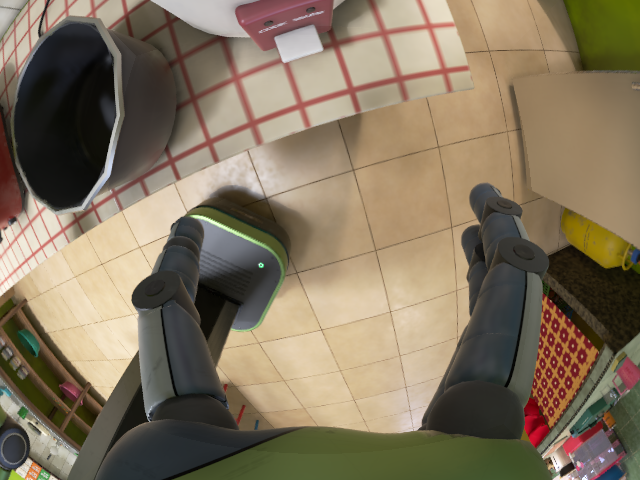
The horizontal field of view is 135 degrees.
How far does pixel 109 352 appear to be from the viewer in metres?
1.66

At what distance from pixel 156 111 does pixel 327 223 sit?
38.97 inches

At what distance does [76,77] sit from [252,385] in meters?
1.93

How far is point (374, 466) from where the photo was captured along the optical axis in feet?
0.08

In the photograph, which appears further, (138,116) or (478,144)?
(478,144)

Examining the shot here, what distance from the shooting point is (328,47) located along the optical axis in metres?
0.26

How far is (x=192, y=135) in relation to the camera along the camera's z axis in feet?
0.97

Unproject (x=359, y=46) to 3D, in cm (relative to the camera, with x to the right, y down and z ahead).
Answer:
(4.5, -22.0, 25.4)

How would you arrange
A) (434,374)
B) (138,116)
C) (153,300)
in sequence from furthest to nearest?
1. (434,374)
2. (138,116)
3. (153,300)

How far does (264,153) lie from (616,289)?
1.90m

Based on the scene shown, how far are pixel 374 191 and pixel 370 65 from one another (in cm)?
89.0

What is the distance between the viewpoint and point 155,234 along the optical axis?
1220mm

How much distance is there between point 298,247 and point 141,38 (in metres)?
1.06

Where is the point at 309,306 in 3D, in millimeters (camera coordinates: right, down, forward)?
(-54, 345, 1383)

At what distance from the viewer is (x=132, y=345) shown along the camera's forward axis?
1.58 meters

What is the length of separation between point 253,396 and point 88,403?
7.687 feet

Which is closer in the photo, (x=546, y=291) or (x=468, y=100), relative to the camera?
(x=468, y=100)

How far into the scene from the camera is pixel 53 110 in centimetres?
21.3

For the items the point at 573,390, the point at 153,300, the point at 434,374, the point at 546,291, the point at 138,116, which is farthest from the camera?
the point at 434,374

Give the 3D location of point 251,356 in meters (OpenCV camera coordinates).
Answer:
(-0.427, 0.726, 1.555)

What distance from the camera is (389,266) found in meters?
1.28

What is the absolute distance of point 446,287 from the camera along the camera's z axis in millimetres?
1340
